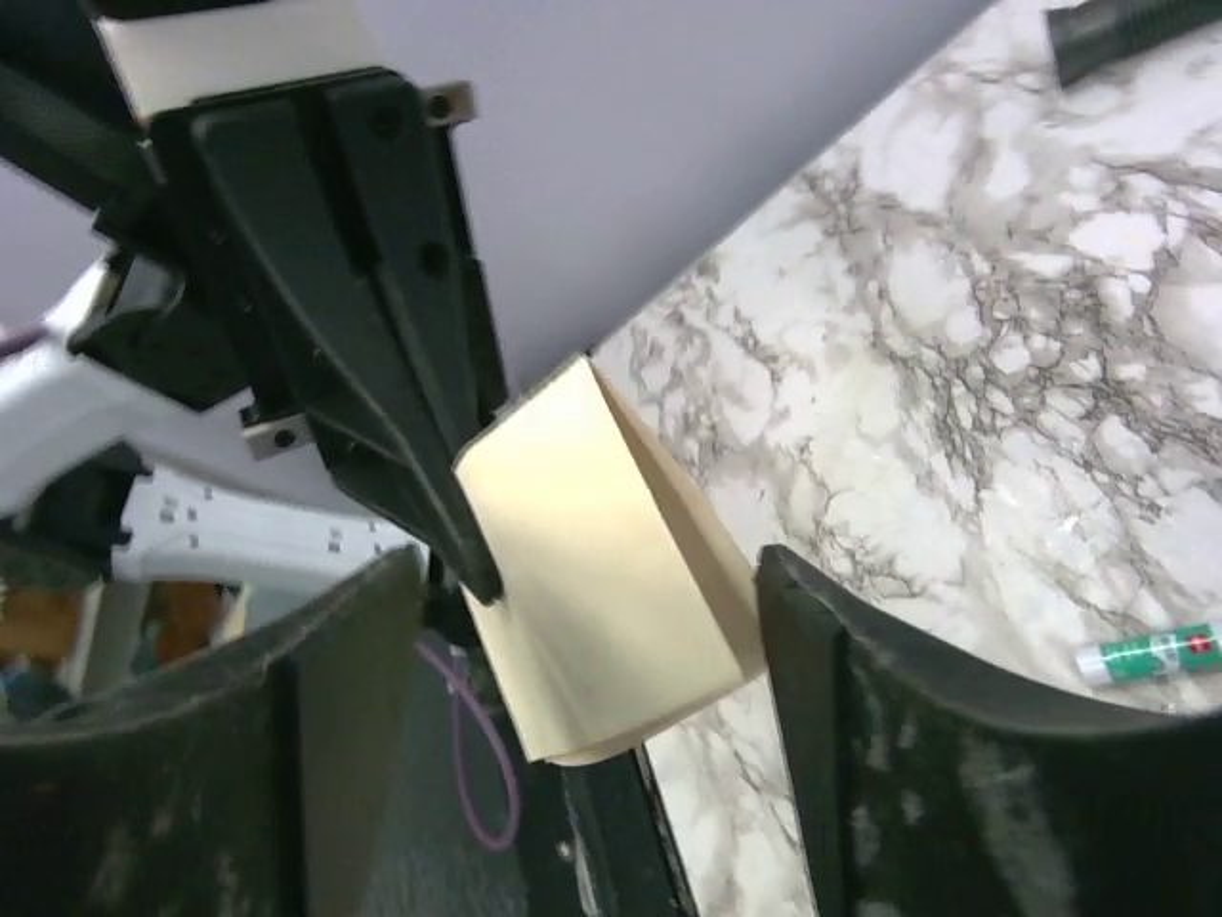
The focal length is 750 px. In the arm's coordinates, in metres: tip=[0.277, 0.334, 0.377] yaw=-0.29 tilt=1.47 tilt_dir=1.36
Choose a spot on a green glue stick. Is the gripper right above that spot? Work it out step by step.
Green glue stick: pixel (1177, 650)
Spot straight below the gripper: (604, 571)
Error right in the picture ~ 0.093 m
Error up in the picture ~ 0.052 m (measured parallel to the ground, though from here the point appears below the landing spot)
Picture right, in the arm's axes = (cos(yaw), sin(yaw)) = (cos(-0.29), sin(-0.29)) = (0.958, -0.286)
Picture up, in the arm's axes = (-sin(yaw), cos(yaw)) = (0.286, 0.958)
Move = error right * picture right + error up * picture up = 0.093 * (0.958, -0.286) + 0.052 * (0.286, 0.958) = (0.104, 0.023) m
Target = tip + move = (0.277, 0.334) + (0.104, 0.023) = (0.381, 0.357) m
Length of the move = sqrt(0.104**2 + 0.023**2) = 0.107 m
Lined up (within 0.02 m)? 0.107 >= 0.02, so no
